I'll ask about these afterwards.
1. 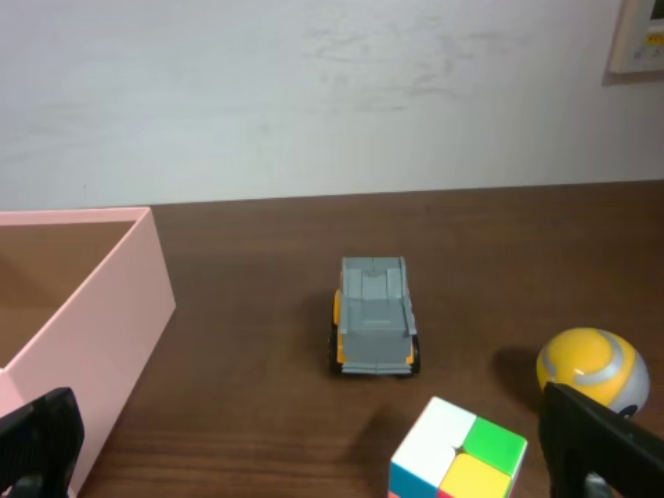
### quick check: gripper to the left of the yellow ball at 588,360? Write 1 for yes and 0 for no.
1

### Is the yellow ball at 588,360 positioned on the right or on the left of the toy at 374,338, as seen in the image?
Right

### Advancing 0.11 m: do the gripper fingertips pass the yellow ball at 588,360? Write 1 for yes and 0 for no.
0

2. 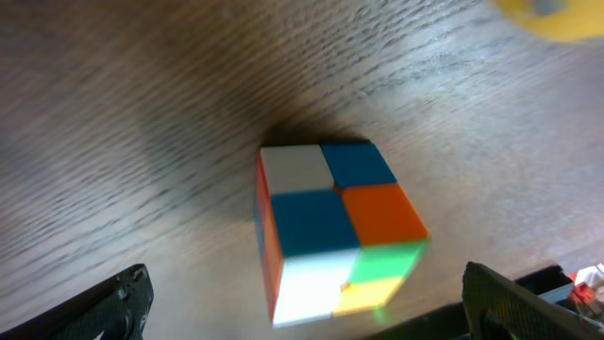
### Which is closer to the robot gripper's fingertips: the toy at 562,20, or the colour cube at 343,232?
The colour cube

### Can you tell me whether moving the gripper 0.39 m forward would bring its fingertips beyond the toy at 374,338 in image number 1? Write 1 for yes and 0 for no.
1

